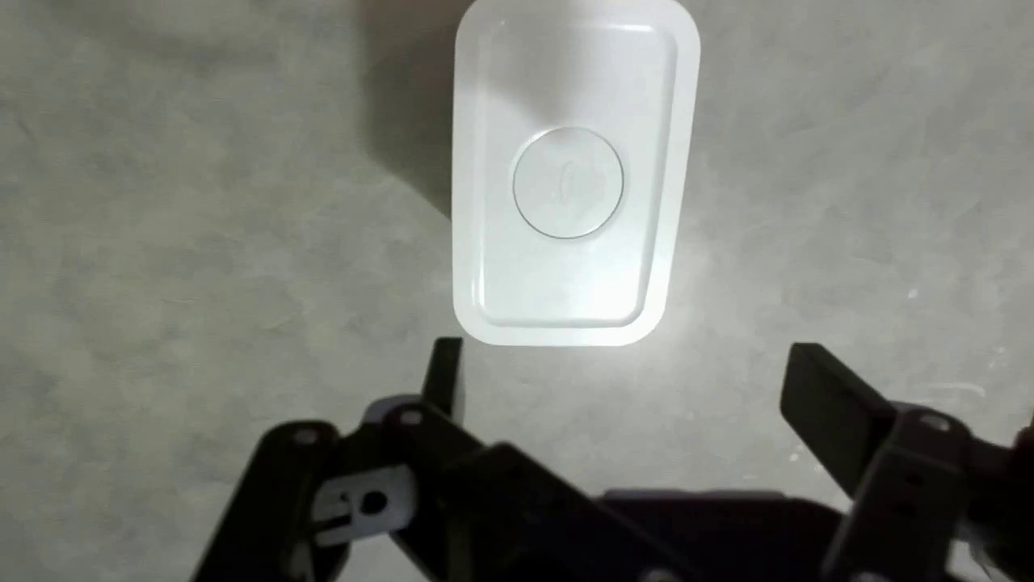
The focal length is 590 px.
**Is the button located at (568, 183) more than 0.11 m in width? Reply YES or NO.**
NO

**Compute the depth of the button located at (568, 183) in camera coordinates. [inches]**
The camera is 10.7 in from the button located at (568, 183).

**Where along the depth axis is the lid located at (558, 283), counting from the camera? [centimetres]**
It's 28.4 cm away.

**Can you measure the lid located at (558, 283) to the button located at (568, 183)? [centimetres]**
roughly 4.7 cm

